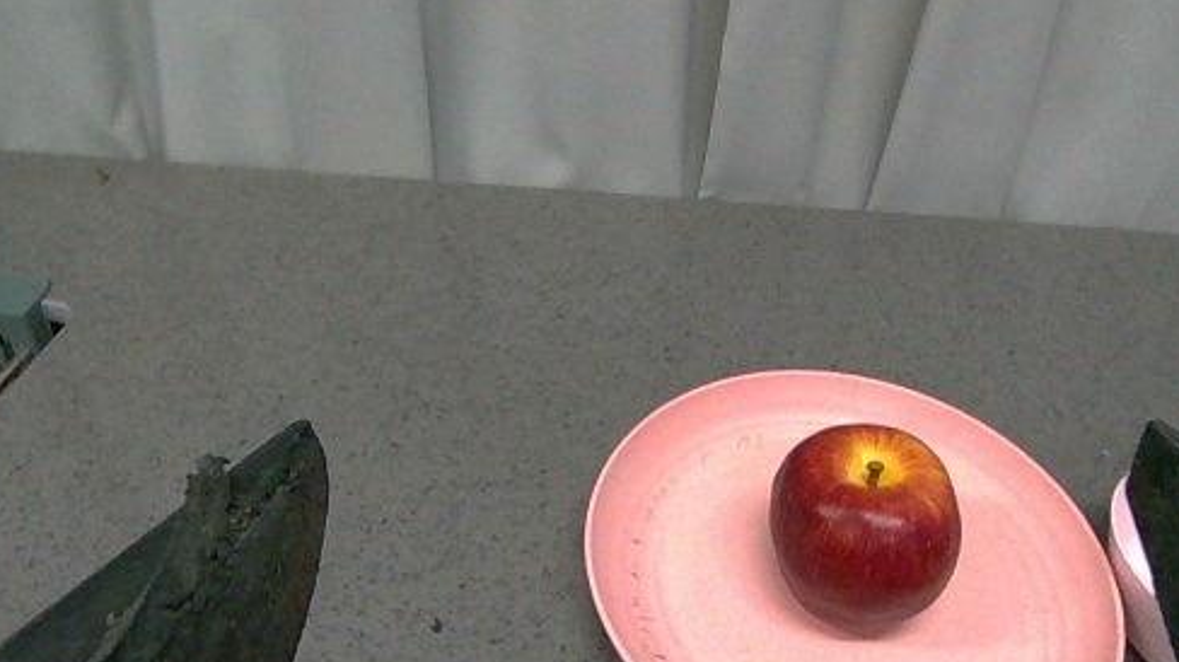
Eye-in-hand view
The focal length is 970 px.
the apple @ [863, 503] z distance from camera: 14.7 inches
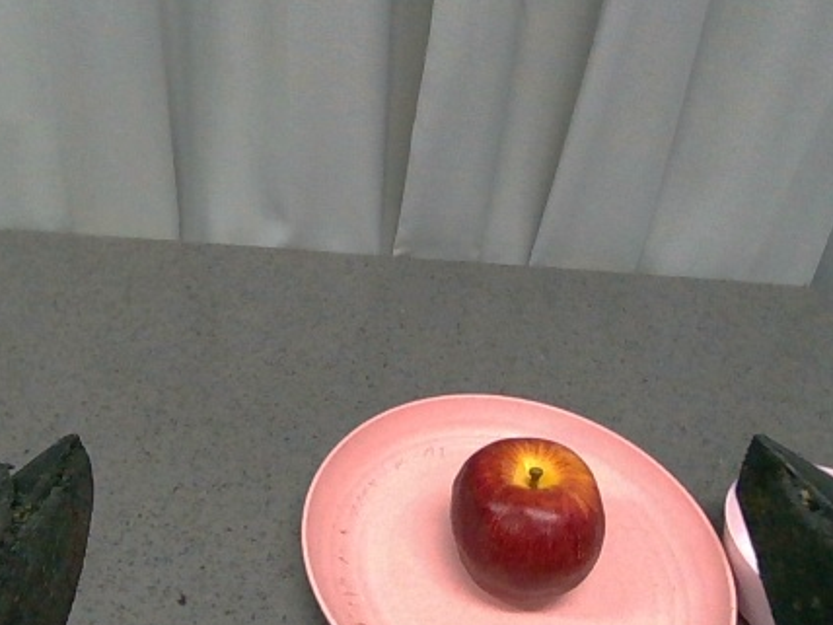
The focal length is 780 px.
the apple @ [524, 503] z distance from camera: 14.6 inches
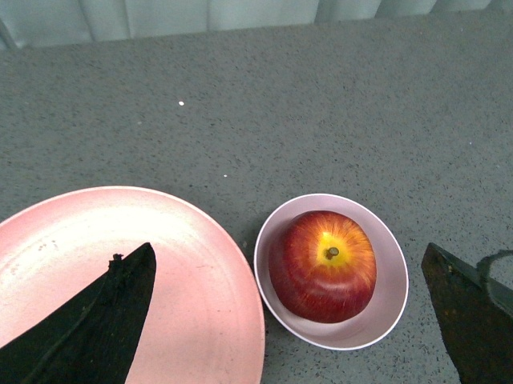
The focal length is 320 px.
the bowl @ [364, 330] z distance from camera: 9.3 inches
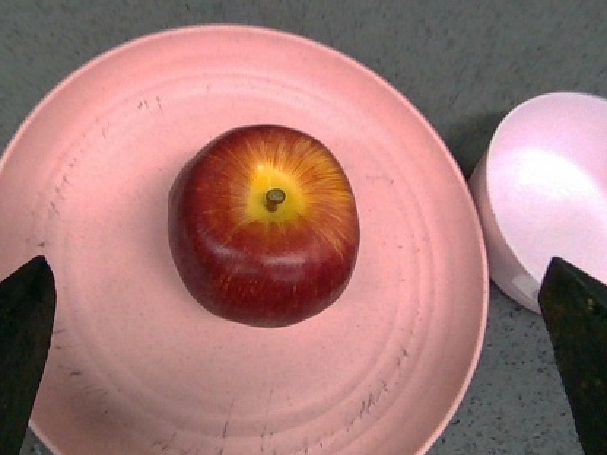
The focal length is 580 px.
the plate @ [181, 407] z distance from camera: 9.6 inches
